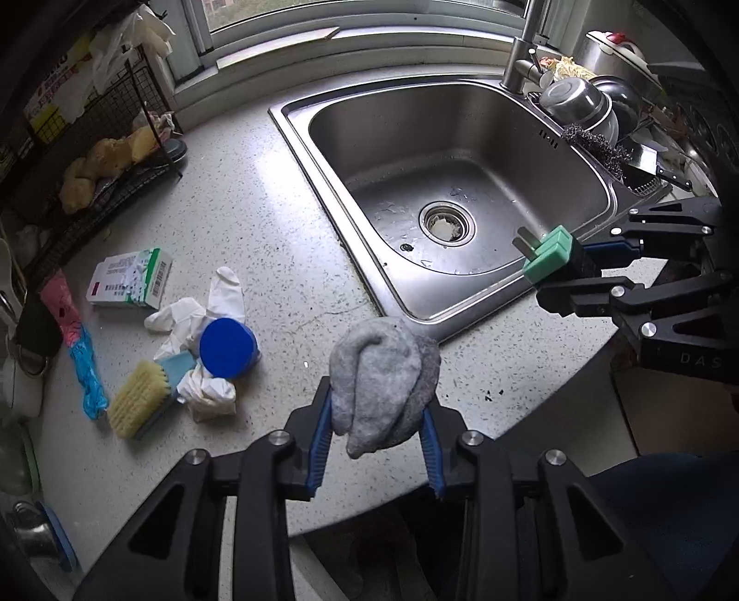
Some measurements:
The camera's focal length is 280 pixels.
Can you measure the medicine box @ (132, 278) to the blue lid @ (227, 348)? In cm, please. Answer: 15.7
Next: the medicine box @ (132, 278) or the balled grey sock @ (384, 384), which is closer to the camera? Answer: balled grey sock
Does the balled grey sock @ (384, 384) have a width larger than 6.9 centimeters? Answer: nope
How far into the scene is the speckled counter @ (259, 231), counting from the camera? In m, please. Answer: 0.238
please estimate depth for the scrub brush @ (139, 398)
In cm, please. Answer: 16.4
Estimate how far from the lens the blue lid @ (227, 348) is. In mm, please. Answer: 186
